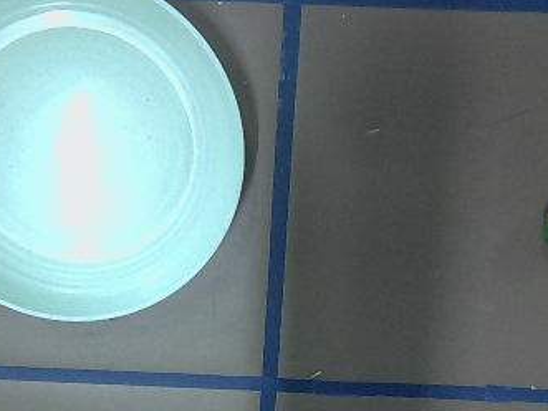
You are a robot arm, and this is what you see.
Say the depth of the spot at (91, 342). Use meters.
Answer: The camera sees the spot at (91, 342) at a depth of 0.477 m.
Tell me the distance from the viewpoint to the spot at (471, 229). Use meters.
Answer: Measured from the camera, the spot at (471, 229) is 0.467 m away.
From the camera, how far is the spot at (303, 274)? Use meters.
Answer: In camera coordinates, the spot at (303, 274) has a depth of 0.470 m.
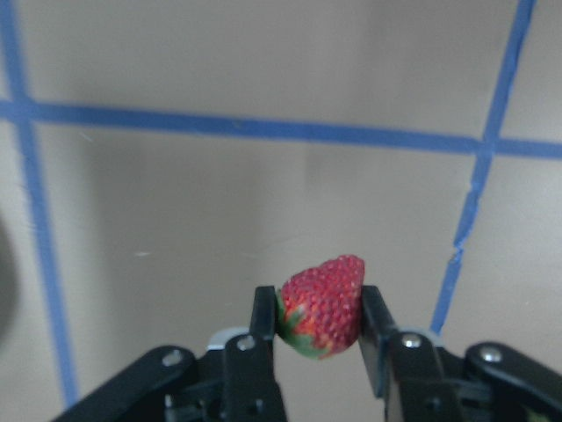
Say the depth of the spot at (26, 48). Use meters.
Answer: The camera sees the spot at (26, 48) at a depth of 0.180 m.
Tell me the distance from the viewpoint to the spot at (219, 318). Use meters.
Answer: Measured from the camera, the spot at (219, 318) is 0.251 m away.
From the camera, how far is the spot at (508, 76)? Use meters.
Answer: In camera coordinates, the spot at (508, 76) has a depth of 0.213 m.
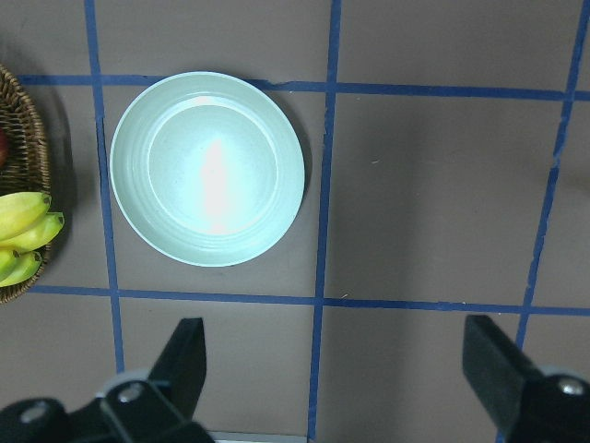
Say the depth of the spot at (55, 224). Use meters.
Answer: The camera sees the spot at (55, 224) at a depth of 0.413 m.
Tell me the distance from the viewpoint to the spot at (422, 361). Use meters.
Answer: Measured from the camera, the spot at (422, 361) is 0.517 m away.
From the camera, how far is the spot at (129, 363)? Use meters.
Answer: In camera coordinates, the spot at (129, 363) has a depth of 0.525 m.
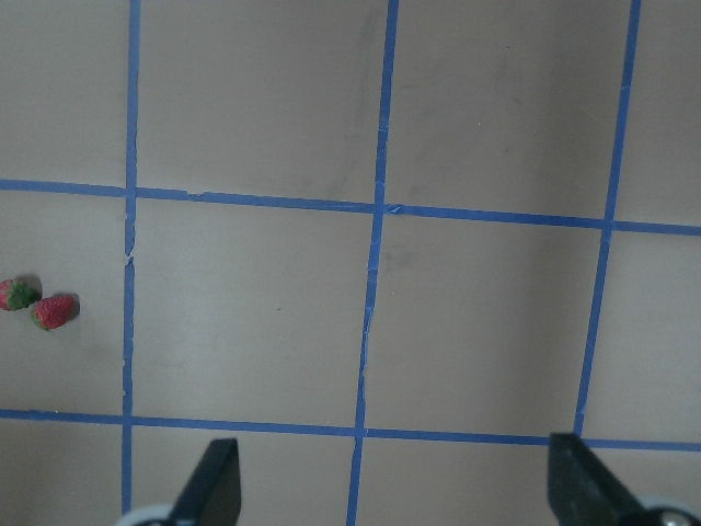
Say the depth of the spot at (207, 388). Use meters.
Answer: The camera sees the spot at (207, 388) at a depth of 0.528 m.
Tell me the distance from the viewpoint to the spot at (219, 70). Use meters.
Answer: Measured from the camera, the spot at (219, 70) is 0.484 m away.
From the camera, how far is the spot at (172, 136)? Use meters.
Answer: In camera coordinates, the spot at (172, 136) has a depth of 0.491 m.
